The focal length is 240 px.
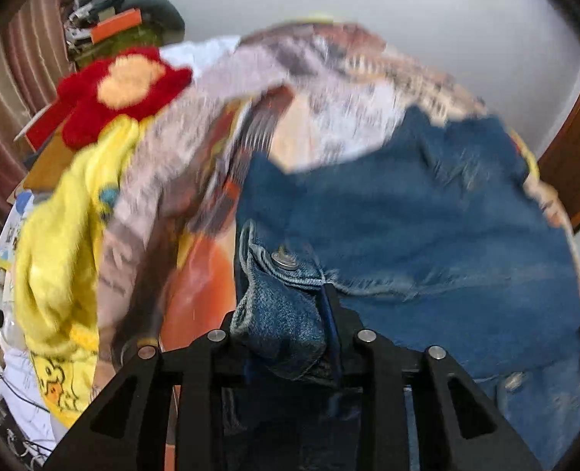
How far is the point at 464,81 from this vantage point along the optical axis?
97.5 centimetres

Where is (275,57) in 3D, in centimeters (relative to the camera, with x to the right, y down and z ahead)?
(-3.0, -36.8, 38.5)

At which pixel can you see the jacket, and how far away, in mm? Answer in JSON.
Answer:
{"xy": [425, 231], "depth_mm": 178}

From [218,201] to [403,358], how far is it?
209 mm

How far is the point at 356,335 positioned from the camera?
78 mm

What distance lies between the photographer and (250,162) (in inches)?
7.46

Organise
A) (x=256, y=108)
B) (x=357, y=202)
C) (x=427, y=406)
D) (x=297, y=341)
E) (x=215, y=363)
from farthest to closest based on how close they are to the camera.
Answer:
(x=256, y=108) > (x=357, y=202) > (x=297, y=341) > (x=215, y=363) > (x=427, y=406)

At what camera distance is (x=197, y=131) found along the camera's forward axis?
24.1cm

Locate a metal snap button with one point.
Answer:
(285, 259)

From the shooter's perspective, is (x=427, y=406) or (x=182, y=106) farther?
(x=182, y=106)

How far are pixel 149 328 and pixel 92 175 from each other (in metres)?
0.159

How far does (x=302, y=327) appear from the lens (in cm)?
9.5

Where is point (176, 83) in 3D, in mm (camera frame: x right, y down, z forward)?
(-224, -299, 353)

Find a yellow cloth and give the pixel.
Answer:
(61,261)

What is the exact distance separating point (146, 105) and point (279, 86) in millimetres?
232

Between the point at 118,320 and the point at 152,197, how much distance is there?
119 mm

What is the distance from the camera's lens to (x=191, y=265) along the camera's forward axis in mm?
197

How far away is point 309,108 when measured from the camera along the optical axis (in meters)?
0.282

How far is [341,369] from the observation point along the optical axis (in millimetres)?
67

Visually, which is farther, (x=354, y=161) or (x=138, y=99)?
(x=138, y=99)
